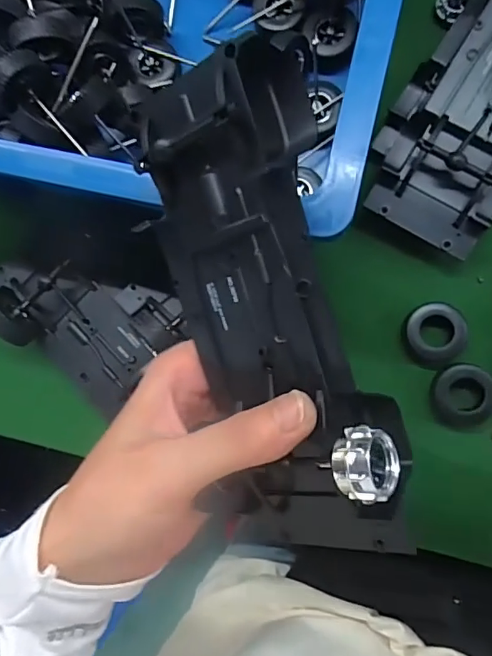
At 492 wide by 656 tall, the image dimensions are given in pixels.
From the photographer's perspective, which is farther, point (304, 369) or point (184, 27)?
point (184, 27)

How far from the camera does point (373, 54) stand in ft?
0.763

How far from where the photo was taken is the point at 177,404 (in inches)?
8.31

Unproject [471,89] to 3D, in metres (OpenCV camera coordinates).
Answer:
(0.136, -0.144, 0.300)

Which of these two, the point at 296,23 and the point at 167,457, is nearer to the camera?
the point at 167,457

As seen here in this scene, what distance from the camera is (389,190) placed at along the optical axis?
12.38 inches

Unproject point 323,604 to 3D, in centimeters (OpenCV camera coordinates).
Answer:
(5.9, 21.1, 38.0)

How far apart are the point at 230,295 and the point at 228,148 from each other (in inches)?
2.16

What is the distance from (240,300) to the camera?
196 mm

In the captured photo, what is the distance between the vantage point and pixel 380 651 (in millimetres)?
334

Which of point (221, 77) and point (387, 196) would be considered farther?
point (387, 196)

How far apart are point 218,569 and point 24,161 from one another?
377mm

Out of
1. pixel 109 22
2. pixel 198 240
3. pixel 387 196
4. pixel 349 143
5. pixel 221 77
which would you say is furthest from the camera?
pixel 109 22

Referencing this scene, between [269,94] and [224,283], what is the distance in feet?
0.236

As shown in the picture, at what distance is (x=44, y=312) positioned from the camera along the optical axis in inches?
13.98

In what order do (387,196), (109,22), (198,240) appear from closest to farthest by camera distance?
(198,240) → (387,196) → (109,22)

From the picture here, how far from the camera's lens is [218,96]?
6.74 inches

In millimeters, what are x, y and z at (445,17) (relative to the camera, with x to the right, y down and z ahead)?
(135, -210, 336)

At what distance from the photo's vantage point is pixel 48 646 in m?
0.224

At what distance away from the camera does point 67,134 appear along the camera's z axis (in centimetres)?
31.5

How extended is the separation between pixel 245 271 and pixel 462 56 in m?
0.224

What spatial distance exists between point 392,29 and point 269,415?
18.9cm

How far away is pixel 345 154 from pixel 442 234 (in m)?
0.109
